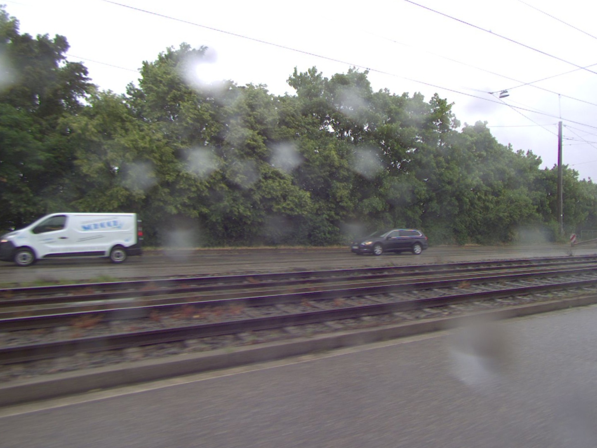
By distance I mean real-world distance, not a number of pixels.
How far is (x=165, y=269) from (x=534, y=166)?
144ft

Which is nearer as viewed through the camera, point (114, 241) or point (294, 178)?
point (114, 241)

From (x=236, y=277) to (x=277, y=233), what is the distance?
18659 millimetres

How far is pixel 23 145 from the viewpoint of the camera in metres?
19.7

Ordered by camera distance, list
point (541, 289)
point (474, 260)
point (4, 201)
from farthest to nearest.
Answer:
point (4, 201), point (474, 260), point (541, 289)

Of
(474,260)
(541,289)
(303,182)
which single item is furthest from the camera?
(303,182)

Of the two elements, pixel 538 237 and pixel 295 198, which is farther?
pixel 538 237

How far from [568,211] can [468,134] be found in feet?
73.1

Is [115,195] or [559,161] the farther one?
[559,161]

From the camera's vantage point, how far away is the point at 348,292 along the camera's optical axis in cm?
801

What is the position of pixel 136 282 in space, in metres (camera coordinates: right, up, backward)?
(-3.40, -1.18, -8.52)

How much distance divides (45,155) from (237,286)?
18.2 m

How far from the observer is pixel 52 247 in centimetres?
1493

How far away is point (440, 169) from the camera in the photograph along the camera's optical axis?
107 ft

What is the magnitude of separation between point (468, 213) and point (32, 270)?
32.3 meters

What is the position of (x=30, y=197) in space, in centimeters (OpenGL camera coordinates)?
(-1376, 131, -2070)

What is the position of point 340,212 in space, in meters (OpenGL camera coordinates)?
(2.99, 0.81, -29.09)

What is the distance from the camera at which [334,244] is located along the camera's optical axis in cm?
2914

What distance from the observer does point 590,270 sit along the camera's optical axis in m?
12.2

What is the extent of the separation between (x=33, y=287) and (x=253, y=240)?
18.6 m

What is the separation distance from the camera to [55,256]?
14.9 metres

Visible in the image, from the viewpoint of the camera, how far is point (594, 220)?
50.2 m

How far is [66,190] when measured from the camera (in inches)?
855
